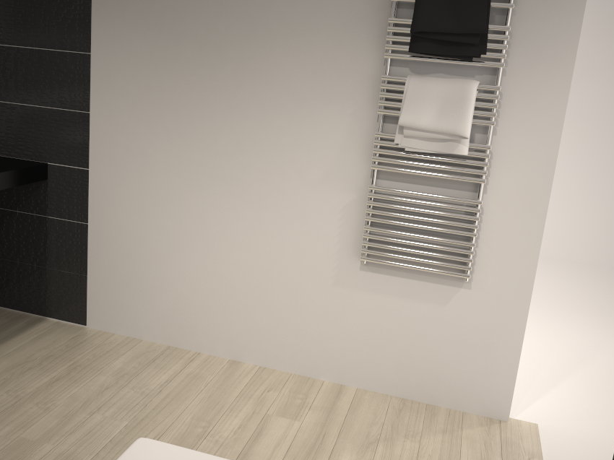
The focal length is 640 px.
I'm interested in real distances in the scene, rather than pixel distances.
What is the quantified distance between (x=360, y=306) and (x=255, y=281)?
20.1 inches

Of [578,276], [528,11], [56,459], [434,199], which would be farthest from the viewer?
[578,276]

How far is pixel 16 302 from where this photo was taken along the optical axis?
11.3 feet

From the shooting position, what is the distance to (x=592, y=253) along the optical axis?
5487mm

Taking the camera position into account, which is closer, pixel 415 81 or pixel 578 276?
pixel 415 81

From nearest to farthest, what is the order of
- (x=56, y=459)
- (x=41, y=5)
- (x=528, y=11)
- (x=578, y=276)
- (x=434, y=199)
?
(x=56, y=459), (x=528, y=11), (x=434, y=199), (x=41, y=5), (x=578, y=276)

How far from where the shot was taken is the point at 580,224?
5462mm

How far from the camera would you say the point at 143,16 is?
288 centimetres

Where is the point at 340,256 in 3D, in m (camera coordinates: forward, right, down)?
(2.90, 0.15, 0.12)

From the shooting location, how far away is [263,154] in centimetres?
288

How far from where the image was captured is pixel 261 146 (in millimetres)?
2876

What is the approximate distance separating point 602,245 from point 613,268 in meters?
0.21

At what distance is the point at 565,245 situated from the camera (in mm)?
5531

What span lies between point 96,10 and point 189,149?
0.78 meters

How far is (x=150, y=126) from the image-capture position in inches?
118

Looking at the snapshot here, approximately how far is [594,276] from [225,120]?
360cm

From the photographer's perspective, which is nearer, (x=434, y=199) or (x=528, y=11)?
(x=528, y=11)

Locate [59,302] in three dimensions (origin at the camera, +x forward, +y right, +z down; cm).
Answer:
(336, -131, 38)

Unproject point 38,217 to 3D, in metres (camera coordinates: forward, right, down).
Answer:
(3.28, -1.39, -0.06)

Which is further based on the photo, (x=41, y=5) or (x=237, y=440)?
(x=41, y=5)

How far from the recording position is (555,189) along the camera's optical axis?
214 inches

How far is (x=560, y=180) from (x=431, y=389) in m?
3.15

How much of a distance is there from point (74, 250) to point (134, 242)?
360mm
